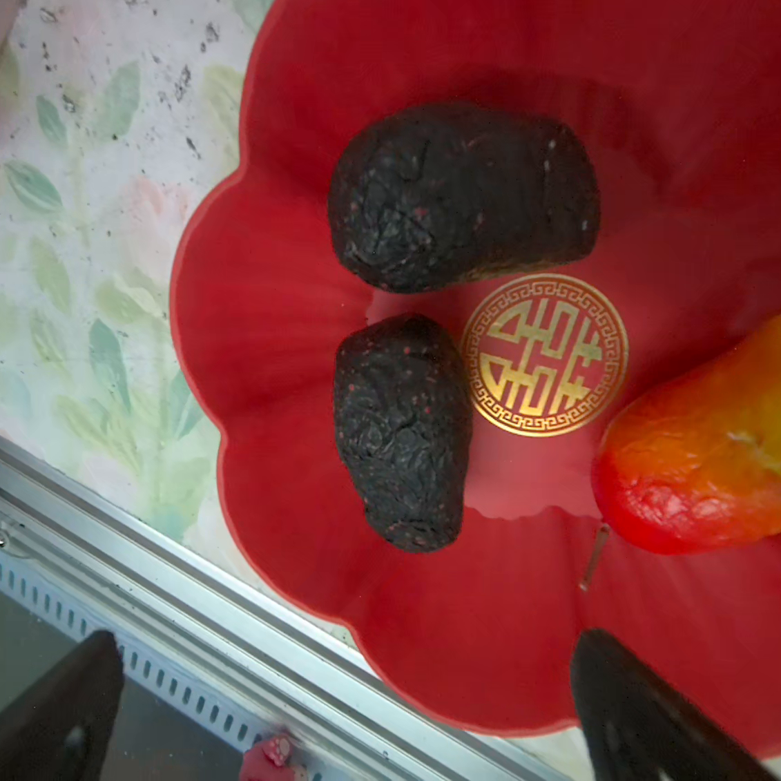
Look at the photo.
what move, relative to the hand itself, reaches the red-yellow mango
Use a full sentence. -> Along the gripper's own axes, the red-yellow mango is offset from the fingertips by 0.107m to the right, 0.020m up and 0.046m forward.
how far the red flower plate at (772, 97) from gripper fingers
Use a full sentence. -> The gap from the gripper tips to the red flower plate is around 0.166m.
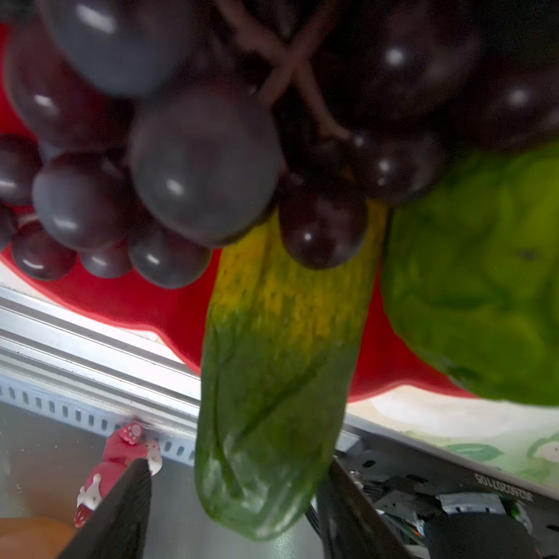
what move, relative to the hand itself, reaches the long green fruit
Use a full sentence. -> Along the gripper's own axes, the long green fruit is offset from the fingertips by 0.009m to the right, 0.033m up and 0.003m back.
